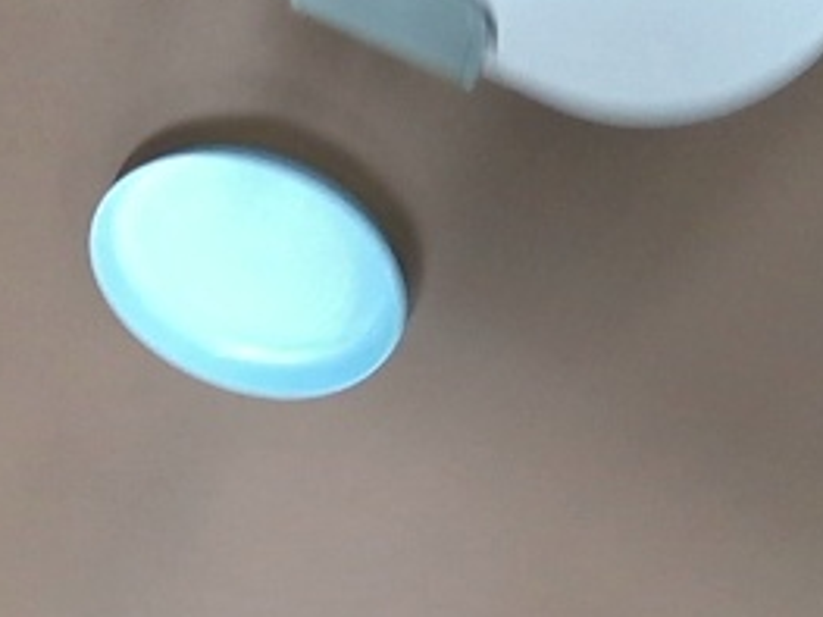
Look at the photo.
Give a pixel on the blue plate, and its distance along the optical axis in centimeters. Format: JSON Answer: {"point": [248, 277], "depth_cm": 70.5}
